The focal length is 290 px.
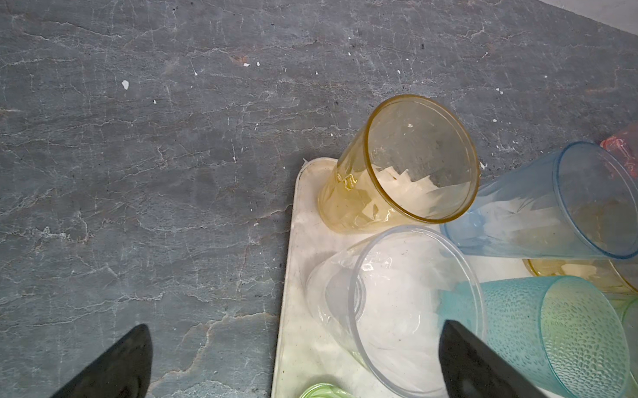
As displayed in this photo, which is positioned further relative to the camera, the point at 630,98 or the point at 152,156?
the point at 630,98

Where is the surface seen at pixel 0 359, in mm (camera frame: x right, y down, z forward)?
(-242, 115, 210)

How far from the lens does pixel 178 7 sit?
321mm

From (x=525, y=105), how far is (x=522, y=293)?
0.329m

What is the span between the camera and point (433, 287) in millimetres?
211

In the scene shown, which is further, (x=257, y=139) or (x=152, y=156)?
(x=257, y=139)

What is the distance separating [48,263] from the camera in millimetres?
231

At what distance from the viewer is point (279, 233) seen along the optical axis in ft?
0.970

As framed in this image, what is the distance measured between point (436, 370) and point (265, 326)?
15.0cm

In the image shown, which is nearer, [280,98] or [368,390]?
[368,390]

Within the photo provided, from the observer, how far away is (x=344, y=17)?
39.1 cm

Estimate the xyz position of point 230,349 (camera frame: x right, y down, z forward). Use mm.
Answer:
(-79, 124, 259)

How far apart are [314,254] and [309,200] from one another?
53 mm

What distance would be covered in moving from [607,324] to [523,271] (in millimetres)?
144

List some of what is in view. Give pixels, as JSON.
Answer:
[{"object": "clear glass", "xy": [399, 313]}]

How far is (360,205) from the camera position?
8.38 inches

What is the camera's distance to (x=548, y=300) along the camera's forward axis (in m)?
0.225

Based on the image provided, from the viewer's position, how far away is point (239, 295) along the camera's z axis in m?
0.271
